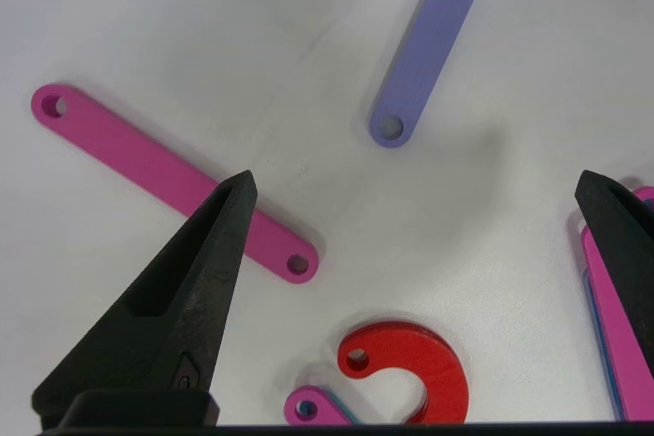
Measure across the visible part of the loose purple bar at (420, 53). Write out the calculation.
Actual size ≈ 2.1 cm
Edge pixels: (398, 44), (444, 64)
Size in the image = √((444 − 398)² + (64 − 44)²) = 50 px
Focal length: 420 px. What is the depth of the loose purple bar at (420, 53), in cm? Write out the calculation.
Depth = focal length × actual size / size in the image = 420 × 2.1 / 50 = 17.6 cm
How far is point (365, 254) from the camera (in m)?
0.180
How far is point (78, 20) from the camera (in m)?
0.166
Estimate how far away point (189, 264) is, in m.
0.089
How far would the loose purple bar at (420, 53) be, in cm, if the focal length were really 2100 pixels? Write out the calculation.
Depth = focal length × actual size / size in the image = 2100 × 2.1 / 50 = 88.2 cm
